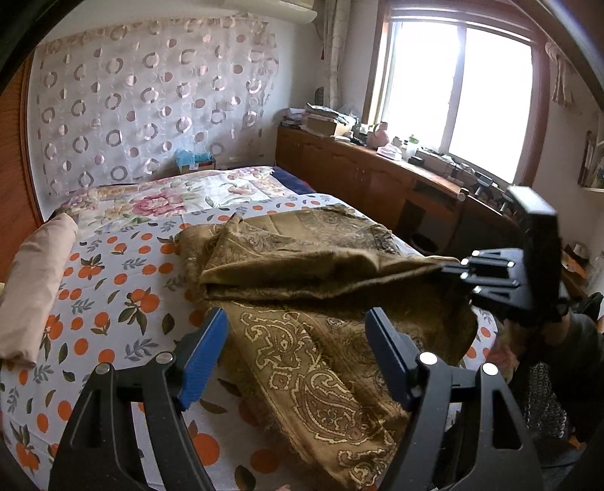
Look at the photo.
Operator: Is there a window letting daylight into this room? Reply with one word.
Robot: Yes
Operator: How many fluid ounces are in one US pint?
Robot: 16 US fluid ounces
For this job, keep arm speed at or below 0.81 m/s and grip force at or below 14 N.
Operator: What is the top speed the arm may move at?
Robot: The arm may move at up to 0.81 m/s.
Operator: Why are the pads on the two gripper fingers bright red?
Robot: They're blue, not red.
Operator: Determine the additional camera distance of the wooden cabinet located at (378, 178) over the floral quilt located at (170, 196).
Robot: The gap is 424mm.
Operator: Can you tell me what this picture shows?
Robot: A gripper's two fingers reach toward a brownish-gold patterned cloth lying on a bed in a bright bedroom, with another black device held at the right.
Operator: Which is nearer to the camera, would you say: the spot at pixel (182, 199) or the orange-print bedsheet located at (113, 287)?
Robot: The orange-print bedsheet located at (113, 287) is the nearer one.
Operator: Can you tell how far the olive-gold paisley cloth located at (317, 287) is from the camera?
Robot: About 220mm.
